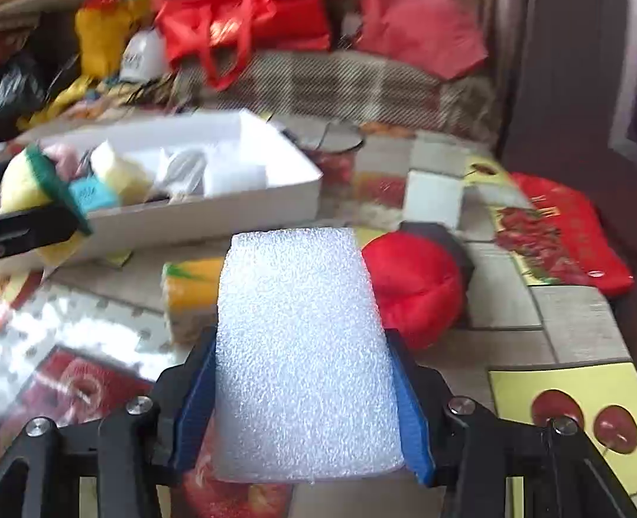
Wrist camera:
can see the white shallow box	YES
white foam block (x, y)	(305,355)
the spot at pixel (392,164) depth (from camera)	46.8 centimetres
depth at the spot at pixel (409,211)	34.3 centimetres
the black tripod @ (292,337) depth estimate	no black tripod in view
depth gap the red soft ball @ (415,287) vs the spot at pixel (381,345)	7.3 centimetres
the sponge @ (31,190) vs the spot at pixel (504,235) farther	the spot at pixel (504,235)
